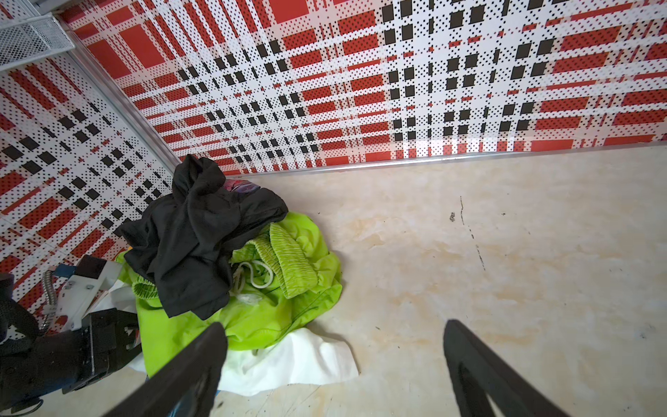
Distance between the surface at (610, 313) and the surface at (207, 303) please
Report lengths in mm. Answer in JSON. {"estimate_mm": 479}
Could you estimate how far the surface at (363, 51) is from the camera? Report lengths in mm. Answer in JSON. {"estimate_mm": 455}
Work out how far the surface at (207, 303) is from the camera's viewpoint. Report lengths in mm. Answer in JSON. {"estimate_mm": 289}
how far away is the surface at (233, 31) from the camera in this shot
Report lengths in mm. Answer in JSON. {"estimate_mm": 469}
